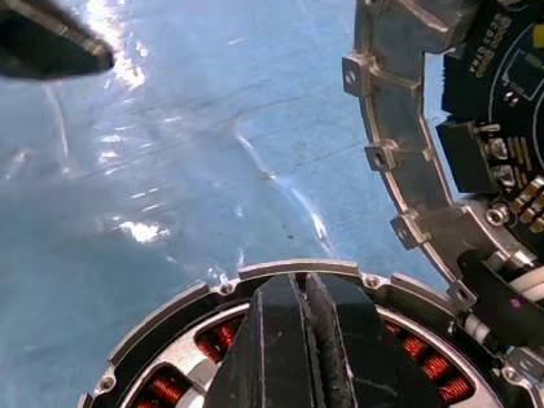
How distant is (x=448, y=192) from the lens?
0.101 meters

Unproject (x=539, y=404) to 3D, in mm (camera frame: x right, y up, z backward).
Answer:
(48, -36, -91)

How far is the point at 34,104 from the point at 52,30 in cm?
15.9

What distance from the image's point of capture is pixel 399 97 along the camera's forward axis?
10.0cm

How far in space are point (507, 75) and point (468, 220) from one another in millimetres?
27

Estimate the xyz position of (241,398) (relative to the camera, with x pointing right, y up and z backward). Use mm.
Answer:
(-4, -25, -64)

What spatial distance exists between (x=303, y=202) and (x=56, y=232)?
0.283 feet

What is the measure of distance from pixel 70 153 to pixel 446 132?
6.23 inches

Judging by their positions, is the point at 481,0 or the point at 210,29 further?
the point at 210,29

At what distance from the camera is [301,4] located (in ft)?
0.911

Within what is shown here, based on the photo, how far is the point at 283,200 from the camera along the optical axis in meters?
0.175

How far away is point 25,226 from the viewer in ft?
0.585

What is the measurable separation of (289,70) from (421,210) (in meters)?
0.142

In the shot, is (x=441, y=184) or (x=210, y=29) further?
(x=210, y=29)

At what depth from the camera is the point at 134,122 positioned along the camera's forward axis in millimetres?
217

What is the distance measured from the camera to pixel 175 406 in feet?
0.322

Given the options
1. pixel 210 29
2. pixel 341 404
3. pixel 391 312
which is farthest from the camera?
pixel 210 29

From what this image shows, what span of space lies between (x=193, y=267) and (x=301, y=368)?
9.5 centimetres

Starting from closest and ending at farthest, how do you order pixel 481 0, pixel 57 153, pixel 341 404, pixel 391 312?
pixel 341 404, pixel 481 0, pixel 391 312, pixel 57 153

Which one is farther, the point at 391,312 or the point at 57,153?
the point at 57,153

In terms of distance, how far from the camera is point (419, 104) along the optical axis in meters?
0.098

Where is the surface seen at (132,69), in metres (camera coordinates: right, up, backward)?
(-0.067, 0.064, -0.248)

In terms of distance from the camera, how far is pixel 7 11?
91 millimetres
